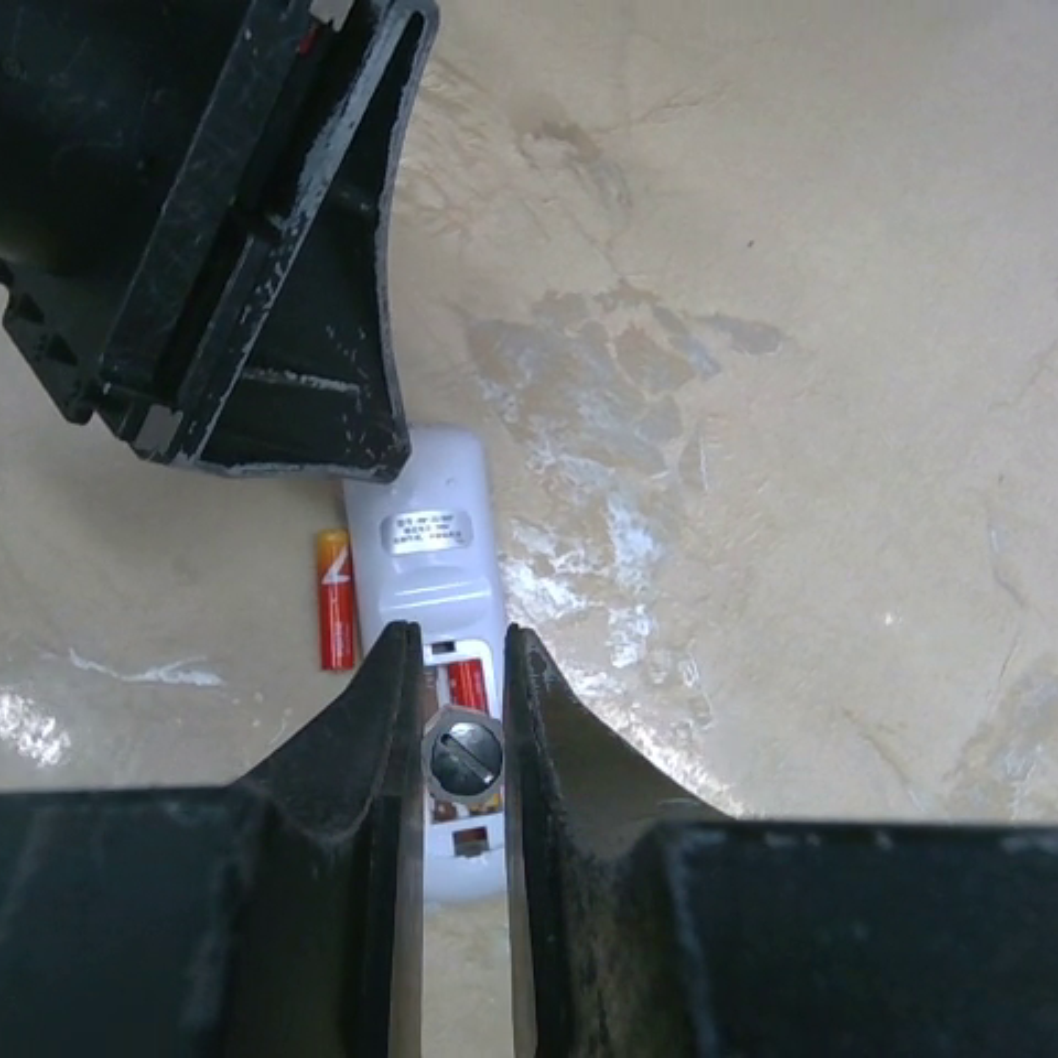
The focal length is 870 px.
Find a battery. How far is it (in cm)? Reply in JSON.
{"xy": [333, 545], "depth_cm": 27.0}
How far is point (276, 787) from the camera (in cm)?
7.9
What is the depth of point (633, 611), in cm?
28.8
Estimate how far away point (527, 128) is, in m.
0.311
